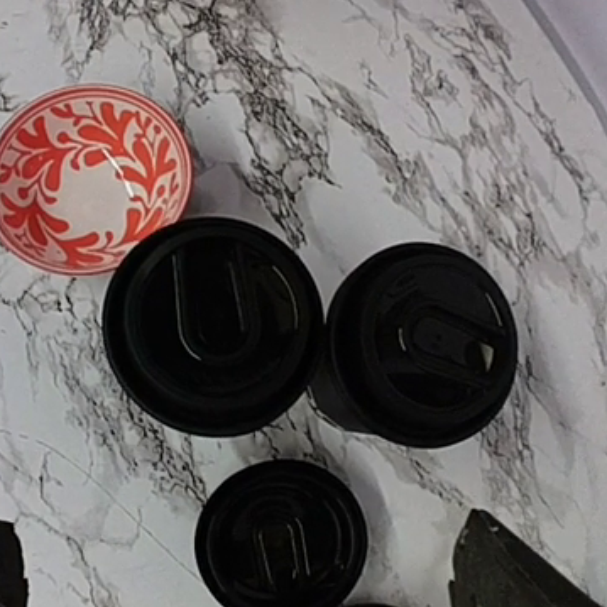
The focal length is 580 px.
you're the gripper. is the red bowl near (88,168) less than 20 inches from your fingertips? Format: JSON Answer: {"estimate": true}
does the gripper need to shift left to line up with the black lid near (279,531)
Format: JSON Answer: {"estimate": false}
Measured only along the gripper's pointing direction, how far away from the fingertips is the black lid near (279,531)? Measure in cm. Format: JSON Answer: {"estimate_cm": 13.1}
